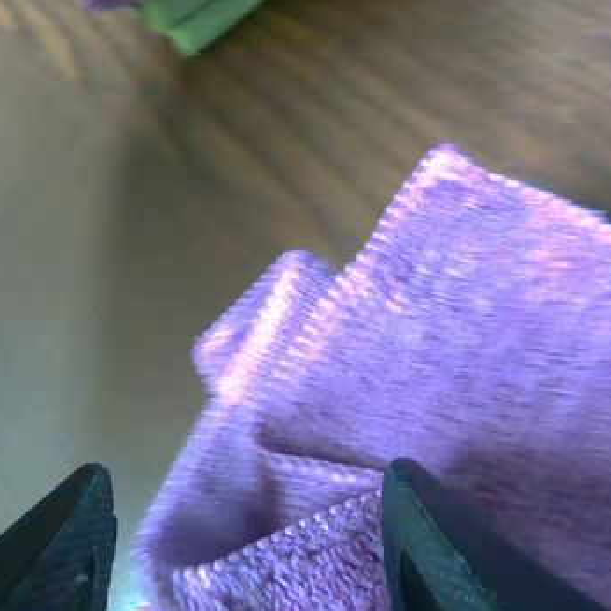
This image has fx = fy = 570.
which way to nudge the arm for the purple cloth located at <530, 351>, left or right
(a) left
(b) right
(b)
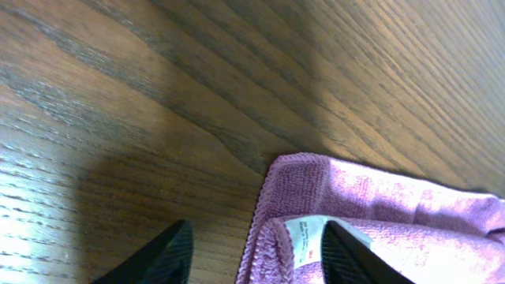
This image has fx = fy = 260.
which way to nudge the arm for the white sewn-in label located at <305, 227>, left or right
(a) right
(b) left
(a)
